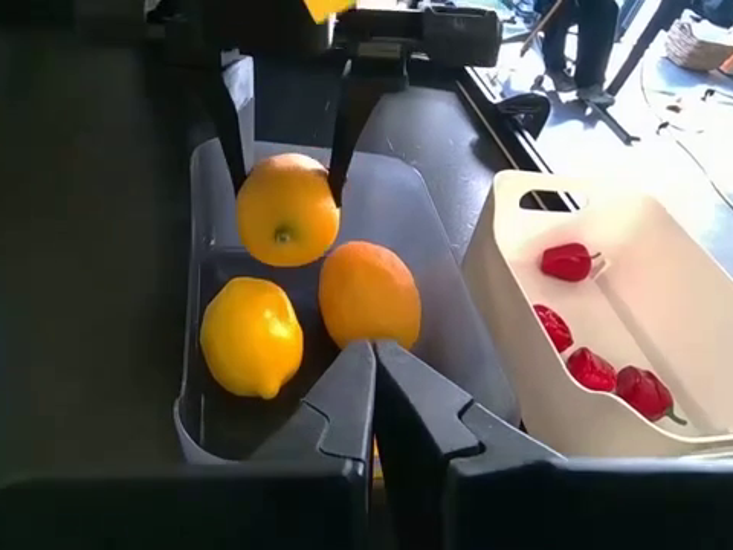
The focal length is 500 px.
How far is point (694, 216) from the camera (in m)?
2.323
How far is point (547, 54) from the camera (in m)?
2.996
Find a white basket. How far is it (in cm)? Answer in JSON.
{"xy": [661, 313], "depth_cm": 35.0}
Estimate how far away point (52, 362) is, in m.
0.260
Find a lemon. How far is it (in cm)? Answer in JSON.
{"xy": [251, 326], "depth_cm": 24.1}
